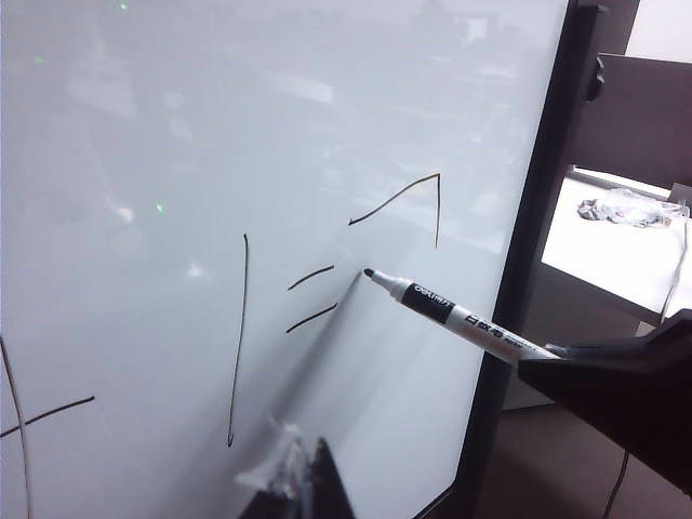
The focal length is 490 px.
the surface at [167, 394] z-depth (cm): 23.6
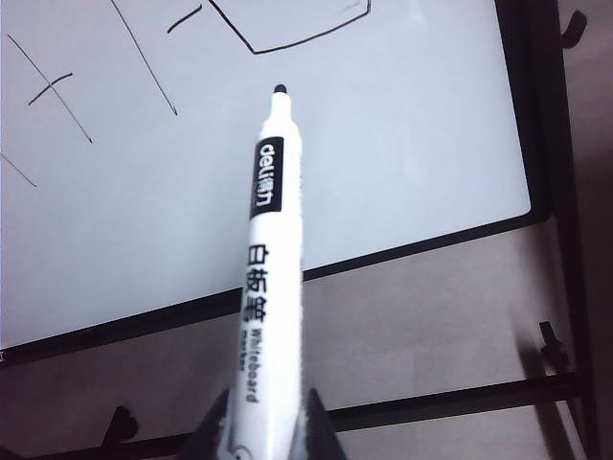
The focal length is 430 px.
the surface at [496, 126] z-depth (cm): 39.3
